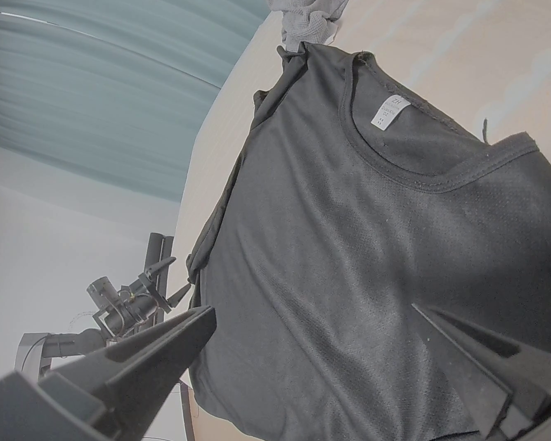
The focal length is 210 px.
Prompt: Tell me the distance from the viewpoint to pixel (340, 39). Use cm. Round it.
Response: Pixel (340, 39) sits about 22 cm away.

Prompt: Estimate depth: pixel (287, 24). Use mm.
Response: It's roughly 253 mm from the lens.

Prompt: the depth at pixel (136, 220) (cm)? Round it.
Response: Depth: 228 cm.

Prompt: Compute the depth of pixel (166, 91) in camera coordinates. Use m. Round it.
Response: About 1.41 m from the camera.

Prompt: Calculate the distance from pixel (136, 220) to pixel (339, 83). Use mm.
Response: roughly 2674 mm

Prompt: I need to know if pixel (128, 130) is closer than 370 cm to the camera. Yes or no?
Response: yes

